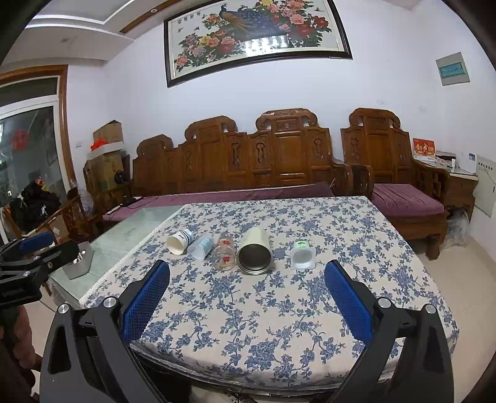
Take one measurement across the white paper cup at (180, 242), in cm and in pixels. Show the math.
Real size: about 6.8 cm
Opposite edges: (176, 232), (185, 251)
Size in the image = sqrt((185 - 176)^2 + (251 - 232)^2) = 21 px
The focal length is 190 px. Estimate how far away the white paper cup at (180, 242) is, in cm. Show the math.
Depth = focal length * real size / size in the image = 190 * 6.8 / 21 = 61.5 cm
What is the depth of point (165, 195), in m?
1.88
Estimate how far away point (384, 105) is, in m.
1.17
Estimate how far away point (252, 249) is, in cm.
48.1
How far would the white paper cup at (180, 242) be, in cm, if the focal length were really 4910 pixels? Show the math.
Depth = focal length * real size / size in the image = 4910 * 6.8 / 21 = 1589.9 cm
